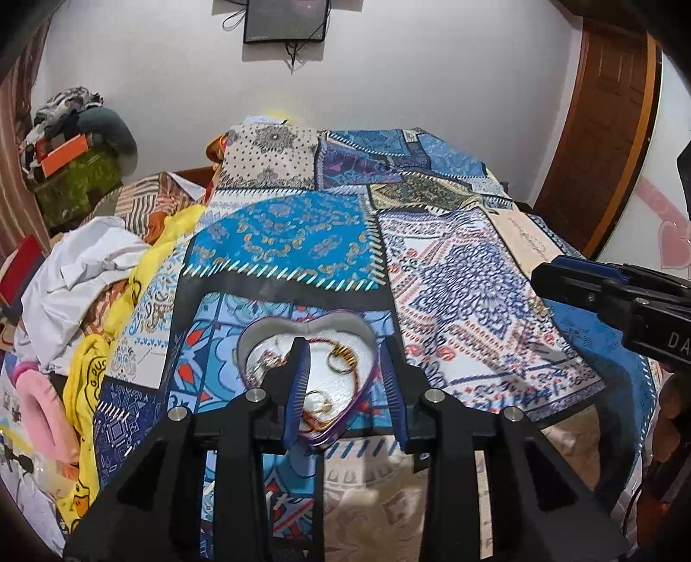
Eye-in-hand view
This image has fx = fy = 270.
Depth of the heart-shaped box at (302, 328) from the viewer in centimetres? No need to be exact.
The z-distance from the camera to the heart-shaped box at (302, 328) is 19cm.

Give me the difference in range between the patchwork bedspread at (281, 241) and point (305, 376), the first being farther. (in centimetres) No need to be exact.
Behind point (305, 376), at a greater camera distance, sits the patchwork bedspread at (281, 241), by 19cm.

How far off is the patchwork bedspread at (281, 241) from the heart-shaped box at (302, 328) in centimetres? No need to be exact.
The straight-line distance between the heart-shaped box at (302, 328) and the patchwork bedspread at (281, 241) is 13cm.

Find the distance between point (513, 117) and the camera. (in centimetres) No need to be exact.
Seen from the camera, point (513, 117) lies at a depth of 134cm.

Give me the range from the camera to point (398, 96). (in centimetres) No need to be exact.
The z-distance from the camera to point (398, 96) is 122cm.

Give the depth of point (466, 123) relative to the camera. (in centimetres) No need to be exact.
Along the camera's viewing axis, point (466, 123) is 137cm out.

